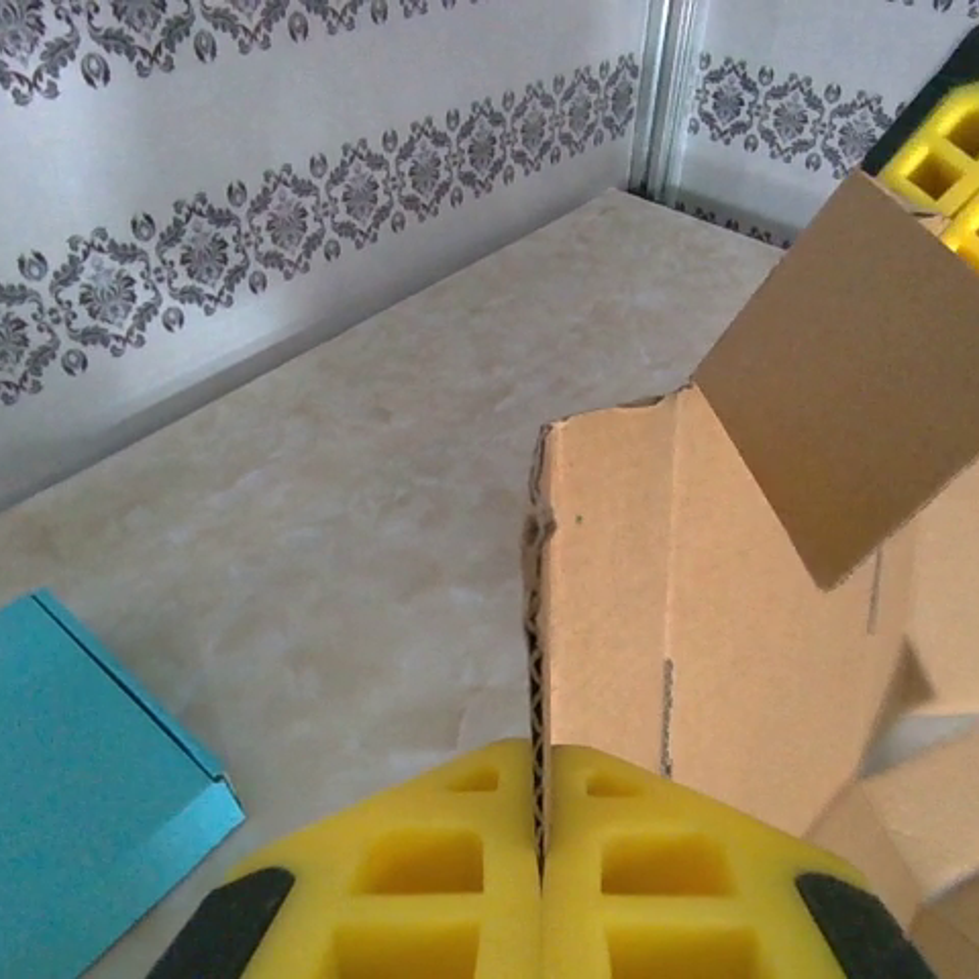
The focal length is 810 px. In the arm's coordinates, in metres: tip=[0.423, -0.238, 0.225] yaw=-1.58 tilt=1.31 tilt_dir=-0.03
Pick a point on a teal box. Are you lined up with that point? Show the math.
Teal box: at (58, 800)
Going straight down, the gripper lands: below the image
Offset right in the image: about -0.155 m
Offset up in the image: about 0.087 m
Image right, in the arm's axes = (cos(yaw), sin(yaw)) = (cos(-1.58), sin(-1.58)) = (-0.009, -1.000)
Image up, in the arm's axes = (-sin(yaw), cos(yaw)) = (1.000, -0.009)
Move = offset right * image right + offset up * image up = -0.155 * (-0.009, -1.000) + 0.087 * (1.000, -0.009) = (0.088, 0.154) m
Goal = tip + move = (0.423, -0.238) + (0.088, 0.154) = (0.511, -0.084) m
Distance to move = sqrt(0.088^2 + 0.154^2) = 0.177 m
Lined up (within 0.02 m)? 0.177 >= 0.02, so no
